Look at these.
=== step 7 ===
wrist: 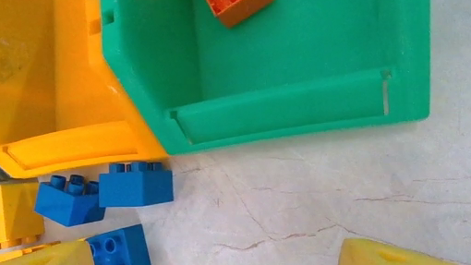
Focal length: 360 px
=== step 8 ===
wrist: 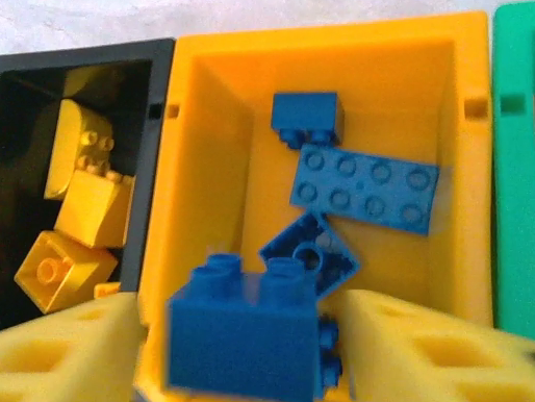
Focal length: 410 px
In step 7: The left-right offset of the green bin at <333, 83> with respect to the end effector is 1.9 in to the right.
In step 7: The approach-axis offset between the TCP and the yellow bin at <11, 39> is 6.7 in.
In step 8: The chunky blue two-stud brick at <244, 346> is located 0.3 in from the end effector's fingertips.
